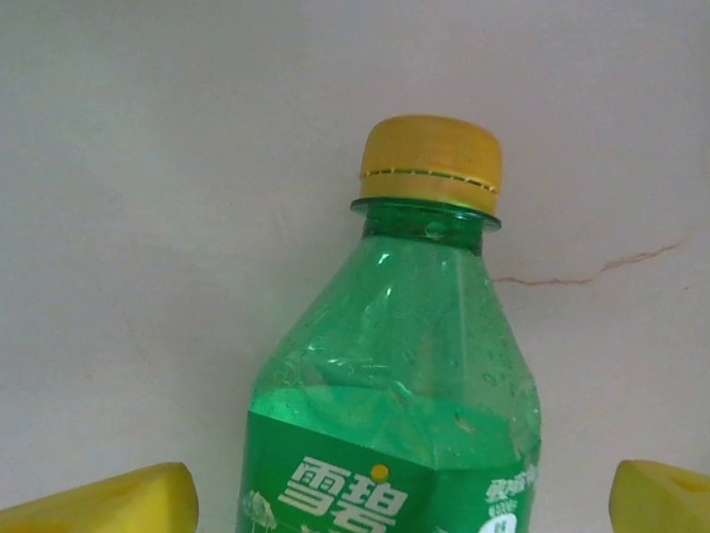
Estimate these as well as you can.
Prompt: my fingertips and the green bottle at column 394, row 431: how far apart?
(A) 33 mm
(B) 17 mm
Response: (B) 17 mm

